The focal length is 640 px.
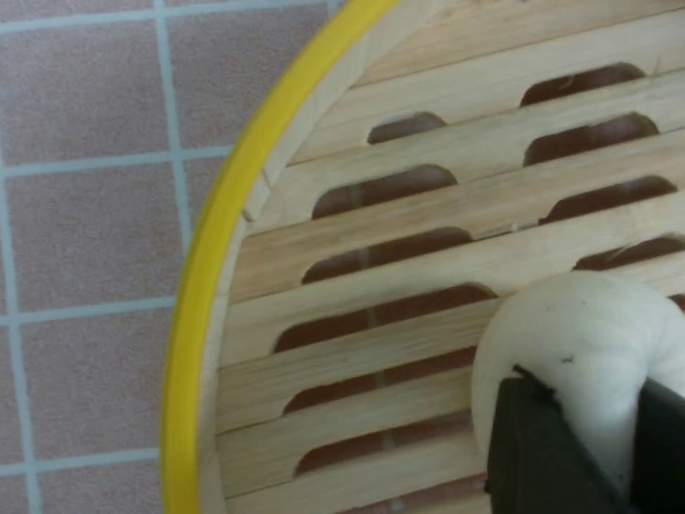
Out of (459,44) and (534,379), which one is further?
(459,44)

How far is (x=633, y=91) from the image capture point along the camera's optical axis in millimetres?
156

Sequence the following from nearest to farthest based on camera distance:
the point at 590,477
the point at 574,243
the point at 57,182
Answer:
the point at 590,477 < the point at 574,243 < the point at 57,182

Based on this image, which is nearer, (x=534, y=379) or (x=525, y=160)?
(x=534, y=379)

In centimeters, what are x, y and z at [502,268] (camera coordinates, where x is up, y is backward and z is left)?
(-0.3, -15.1, -3.7)

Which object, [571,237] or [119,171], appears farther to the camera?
[119,171]

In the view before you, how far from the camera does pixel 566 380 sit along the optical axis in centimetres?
9.9

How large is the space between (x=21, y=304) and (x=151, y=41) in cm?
7.9

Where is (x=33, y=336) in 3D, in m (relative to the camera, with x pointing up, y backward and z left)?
(-0.021, -0.168, 0.081)

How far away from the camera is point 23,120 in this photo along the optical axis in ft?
0.568

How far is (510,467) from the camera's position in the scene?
9.9 cm

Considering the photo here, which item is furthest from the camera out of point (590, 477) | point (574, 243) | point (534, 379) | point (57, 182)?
point (57, 182)

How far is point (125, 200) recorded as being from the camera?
17.3 centimetres

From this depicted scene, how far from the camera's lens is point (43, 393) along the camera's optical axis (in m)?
0.167

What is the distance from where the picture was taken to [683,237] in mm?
155

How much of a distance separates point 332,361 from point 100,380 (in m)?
0.065

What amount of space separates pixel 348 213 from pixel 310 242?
0.44 inches

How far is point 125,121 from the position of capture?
17.5 cm

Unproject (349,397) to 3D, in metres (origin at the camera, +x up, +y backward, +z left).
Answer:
(-0.032, -0.148, -0.002)

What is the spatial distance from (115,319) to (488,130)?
0.350 ft

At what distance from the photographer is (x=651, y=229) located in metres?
0.153

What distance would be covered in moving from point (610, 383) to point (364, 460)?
0.216 ft
